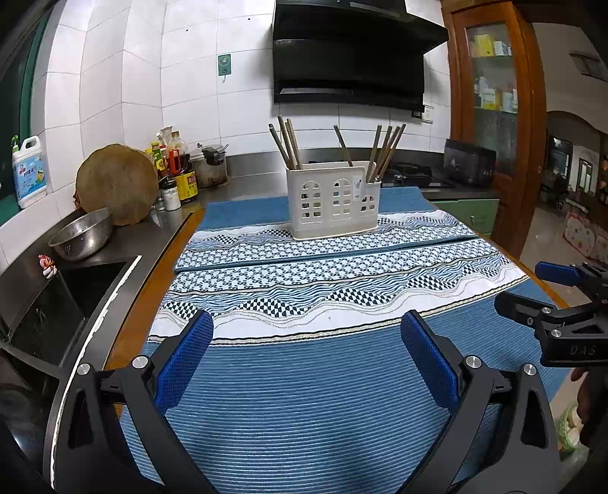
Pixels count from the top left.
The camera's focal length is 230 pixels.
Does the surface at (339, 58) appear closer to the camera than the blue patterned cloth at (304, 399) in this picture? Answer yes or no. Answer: No
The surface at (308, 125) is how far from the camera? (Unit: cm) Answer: 116.1 centimeters
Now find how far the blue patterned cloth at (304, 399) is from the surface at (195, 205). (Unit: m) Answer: 0.787 meters
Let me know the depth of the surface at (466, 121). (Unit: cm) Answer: 113.6 centimeters
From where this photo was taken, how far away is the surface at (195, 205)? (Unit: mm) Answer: 796 millimeters
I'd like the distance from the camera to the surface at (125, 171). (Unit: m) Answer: 0.585 meters
